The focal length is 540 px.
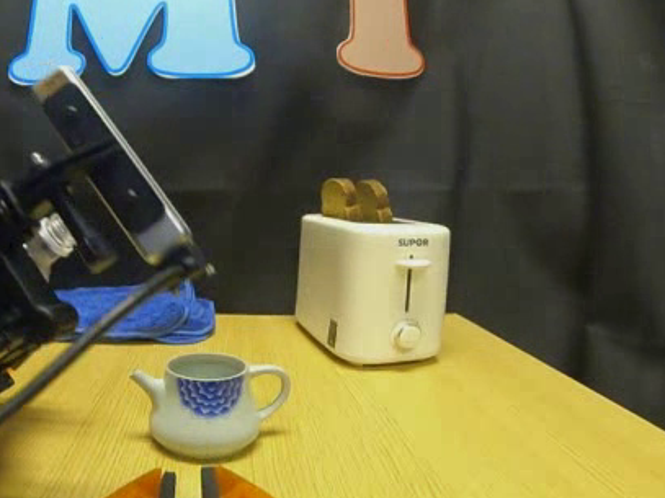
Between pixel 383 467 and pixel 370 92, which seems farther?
pixel 370 92

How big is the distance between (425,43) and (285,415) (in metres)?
0.667

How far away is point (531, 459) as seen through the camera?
351 mm

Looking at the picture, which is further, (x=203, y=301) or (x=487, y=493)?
(x=203, y=301)

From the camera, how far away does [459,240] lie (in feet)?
2.727

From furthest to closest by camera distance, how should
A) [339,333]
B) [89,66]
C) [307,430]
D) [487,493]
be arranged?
[89,66]
[339,333]
[307,430]
[487,493]

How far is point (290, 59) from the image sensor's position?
70.9 cm

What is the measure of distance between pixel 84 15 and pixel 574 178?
0.785 m

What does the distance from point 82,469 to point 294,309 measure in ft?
1.596

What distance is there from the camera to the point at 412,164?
2.584ft

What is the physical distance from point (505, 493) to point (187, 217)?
56.3cm

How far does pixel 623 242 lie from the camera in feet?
2.315

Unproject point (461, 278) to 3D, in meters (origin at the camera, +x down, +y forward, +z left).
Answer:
(0.053, 0.836, -0.214)

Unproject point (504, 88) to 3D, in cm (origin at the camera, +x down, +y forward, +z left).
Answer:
(-29.0, 80.1, -29.9)

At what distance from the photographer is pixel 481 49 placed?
0.805 metres

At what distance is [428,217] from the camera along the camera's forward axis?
31.68 inches

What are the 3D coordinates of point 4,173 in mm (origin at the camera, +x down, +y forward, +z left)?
(-123, 612, 449)

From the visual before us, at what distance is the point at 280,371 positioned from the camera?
40.3 cm

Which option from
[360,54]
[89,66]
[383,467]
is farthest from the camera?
[360,54]

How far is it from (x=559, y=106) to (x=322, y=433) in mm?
679

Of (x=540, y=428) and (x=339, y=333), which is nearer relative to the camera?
(x=540, y=428)

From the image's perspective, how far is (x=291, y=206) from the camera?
2.422ft

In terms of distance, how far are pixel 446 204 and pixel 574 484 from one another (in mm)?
564
